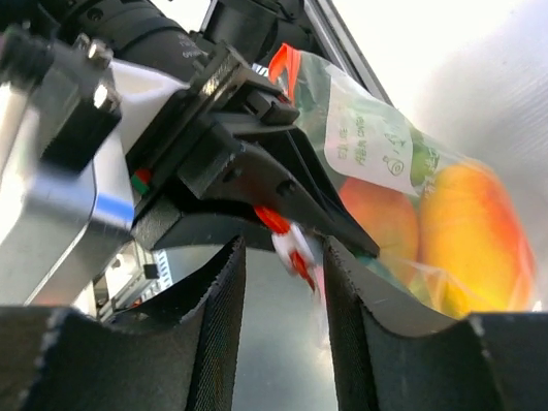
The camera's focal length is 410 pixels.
[INFO] pixel (205, 217) camera range: 15.9 centimeters
[INFO] pixel (218, 380) vs pixel (237, 93) farther: pixel (237, 93)
[INFO] nearer the camera, pixel (23, 253) or pixel (473, 109): pixel (23, 253)
[INFO] proximity winner pixel (269, 256) vs pixel (236, 159): pixel (236, 159)
[INFO] 3D distance between pixel (205, 217) and pixel (23, 253): 7.3 centimeters
